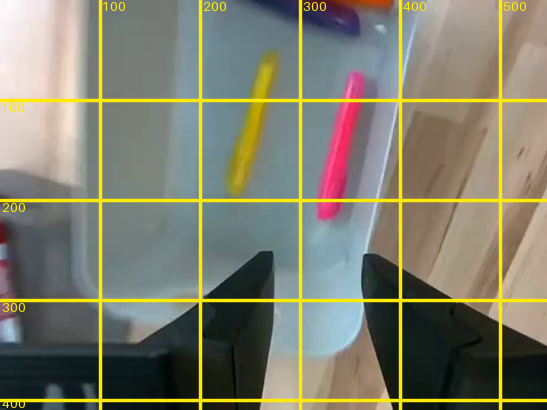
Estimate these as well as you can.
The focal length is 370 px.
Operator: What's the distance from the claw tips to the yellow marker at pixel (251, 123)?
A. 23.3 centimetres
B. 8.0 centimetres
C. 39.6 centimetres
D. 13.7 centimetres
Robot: D.
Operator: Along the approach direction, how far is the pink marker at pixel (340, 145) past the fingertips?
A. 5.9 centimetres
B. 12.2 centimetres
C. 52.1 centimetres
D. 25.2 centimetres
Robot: B.
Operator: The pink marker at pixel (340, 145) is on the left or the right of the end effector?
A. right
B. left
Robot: A.
